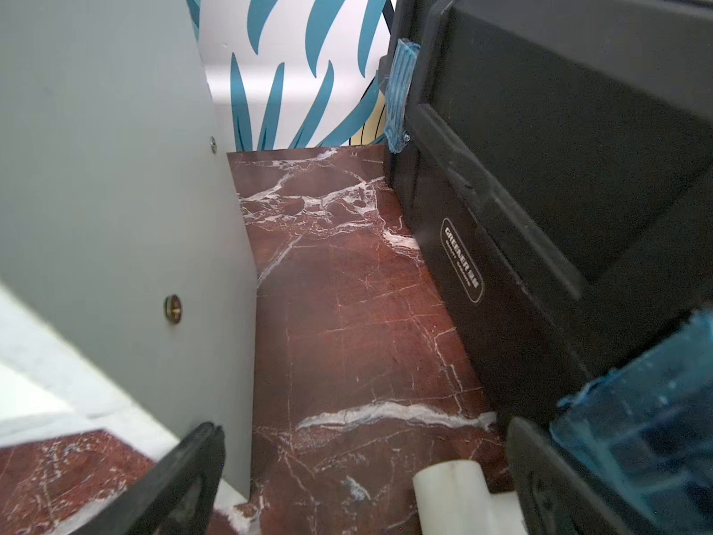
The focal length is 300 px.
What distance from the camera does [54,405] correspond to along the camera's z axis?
0.066 metres

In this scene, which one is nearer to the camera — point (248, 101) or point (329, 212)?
point (329, 212)

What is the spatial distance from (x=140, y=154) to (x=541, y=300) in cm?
14.3

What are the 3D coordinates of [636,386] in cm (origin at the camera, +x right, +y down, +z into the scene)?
(7.9, 3.1, 8.2)

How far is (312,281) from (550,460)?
20.1cm

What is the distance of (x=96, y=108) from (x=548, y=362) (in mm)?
162

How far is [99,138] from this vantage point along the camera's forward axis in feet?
0.237

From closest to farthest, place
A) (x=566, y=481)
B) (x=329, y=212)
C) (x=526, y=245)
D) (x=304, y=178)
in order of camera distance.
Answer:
1. (x=566, y=481)
2. (x=526, y=245)
3. (x=329, y=212)
4. (x=304, y=178)

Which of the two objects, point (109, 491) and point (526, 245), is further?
point (109, 491)

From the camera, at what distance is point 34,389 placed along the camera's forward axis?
0.064 meters

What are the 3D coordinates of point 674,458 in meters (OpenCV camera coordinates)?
(0.083, 0.046, 0.076)

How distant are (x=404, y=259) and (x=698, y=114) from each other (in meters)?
0.208

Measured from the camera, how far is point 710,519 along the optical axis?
0.070 m

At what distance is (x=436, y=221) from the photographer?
0.686 ft

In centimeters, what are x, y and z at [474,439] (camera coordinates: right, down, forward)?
(7.0, 9.5, 17.7)

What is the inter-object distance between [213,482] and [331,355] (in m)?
0.122

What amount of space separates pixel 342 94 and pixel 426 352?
33.8 centimetres

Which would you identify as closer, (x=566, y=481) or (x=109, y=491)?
(x=566, y=481)

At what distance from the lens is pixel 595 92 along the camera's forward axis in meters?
0.094

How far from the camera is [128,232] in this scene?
0.079 metres

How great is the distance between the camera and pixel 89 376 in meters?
0.062

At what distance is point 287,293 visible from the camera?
0.244 metres

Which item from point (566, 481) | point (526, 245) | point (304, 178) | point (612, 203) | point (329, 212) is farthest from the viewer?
point (304, 178)
